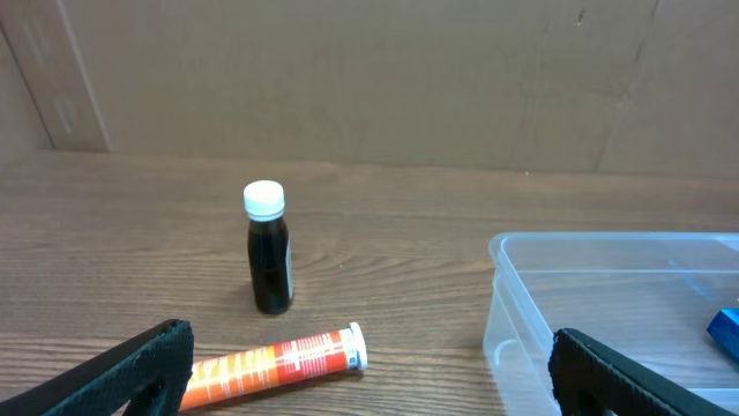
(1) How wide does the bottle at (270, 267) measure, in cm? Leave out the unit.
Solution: 3.1
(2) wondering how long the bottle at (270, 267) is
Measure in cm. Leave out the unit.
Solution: 11.6
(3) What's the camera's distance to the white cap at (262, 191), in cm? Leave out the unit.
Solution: 28.5
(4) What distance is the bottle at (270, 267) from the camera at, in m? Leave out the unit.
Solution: 0.300
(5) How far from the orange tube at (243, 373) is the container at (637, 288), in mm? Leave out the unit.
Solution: 301
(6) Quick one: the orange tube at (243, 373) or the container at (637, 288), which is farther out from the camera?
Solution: container
